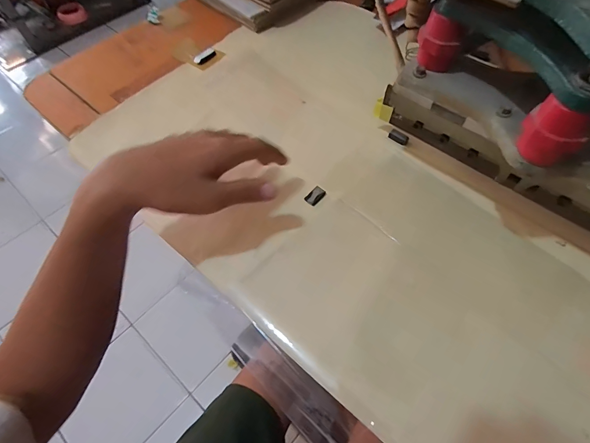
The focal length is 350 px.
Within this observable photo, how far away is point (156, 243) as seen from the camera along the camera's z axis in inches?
36.60

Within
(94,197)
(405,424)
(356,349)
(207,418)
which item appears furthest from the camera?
(207,418)

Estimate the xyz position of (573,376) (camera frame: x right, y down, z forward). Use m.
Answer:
(0.232, 0.129, 0.284)

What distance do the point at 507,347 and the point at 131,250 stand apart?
2.760 ft

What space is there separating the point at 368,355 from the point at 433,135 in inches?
9.30

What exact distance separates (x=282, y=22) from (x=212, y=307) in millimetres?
832

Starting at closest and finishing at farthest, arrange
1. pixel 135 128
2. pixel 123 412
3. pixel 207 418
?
pixel 135 128 → pixel 207 418 → pixel 123 412

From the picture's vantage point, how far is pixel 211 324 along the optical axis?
110.3cm

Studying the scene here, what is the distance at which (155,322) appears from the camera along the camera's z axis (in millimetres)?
1018

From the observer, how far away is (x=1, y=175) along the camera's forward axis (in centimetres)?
170.9

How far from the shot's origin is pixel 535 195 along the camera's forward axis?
30.7 cm

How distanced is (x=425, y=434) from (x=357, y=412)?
61mm

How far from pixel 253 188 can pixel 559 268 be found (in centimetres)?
29.9

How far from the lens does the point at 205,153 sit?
28.0cm

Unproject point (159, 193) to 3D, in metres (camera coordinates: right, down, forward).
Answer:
(-0.099, -0.020, 0.256)

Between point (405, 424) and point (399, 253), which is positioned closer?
point (405, 424)

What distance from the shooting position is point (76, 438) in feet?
3.108

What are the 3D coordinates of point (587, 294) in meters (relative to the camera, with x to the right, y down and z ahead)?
(0.269, 0.067, 0.313)

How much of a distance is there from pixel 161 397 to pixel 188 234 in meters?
0.927

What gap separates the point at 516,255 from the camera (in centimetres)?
33.7

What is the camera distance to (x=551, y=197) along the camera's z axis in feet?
0.990

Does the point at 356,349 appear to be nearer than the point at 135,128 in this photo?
Yes

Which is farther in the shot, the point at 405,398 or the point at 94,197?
the point at 405,398
